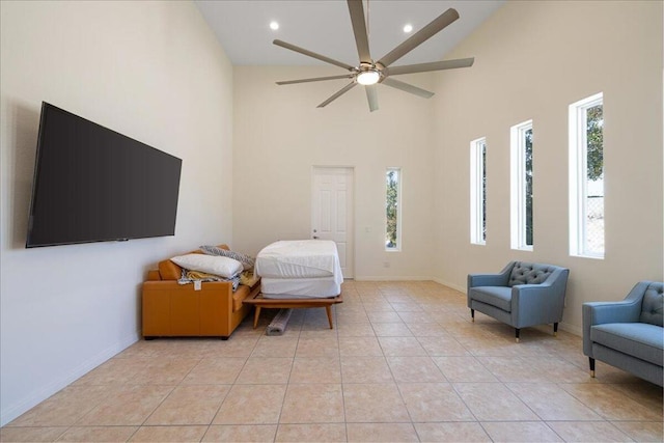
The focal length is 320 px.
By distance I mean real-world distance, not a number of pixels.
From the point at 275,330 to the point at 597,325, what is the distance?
2.85 m

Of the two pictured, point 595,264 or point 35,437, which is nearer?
point 35,437

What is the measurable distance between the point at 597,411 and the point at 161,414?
9.02ft

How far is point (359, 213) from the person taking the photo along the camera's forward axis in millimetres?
6465

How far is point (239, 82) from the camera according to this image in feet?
20.7

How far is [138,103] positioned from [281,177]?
3.37m

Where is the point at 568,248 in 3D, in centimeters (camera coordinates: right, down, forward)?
(260, 30, 351)

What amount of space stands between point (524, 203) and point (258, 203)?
4551 mm

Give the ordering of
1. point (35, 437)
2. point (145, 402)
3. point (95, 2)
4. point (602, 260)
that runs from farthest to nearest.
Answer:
point (602, 260), point (95, 2), point (145, 402), point (35, 437)

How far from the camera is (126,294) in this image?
300 centimetres

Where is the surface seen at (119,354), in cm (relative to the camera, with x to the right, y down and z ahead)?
(-192, 120, 288)

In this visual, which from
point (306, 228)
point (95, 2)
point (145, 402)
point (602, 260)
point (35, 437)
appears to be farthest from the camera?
point (306, 228)

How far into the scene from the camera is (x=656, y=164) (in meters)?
2.68

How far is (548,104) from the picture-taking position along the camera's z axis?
3.76 metres

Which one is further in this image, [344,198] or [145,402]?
[344,198]

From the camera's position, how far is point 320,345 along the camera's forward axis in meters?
3.11

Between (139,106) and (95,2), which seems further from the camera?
(139,106)

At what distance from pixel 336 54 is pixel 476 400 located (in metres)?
5.65

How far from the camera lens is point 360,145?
6445mm

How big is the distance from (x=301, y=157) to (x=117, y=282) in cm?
418

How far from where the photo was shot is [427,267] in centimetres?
649

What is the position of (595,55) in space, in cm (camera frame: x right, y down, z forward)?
(265, -167, 321)

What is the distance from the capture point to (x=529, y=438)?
177 cm
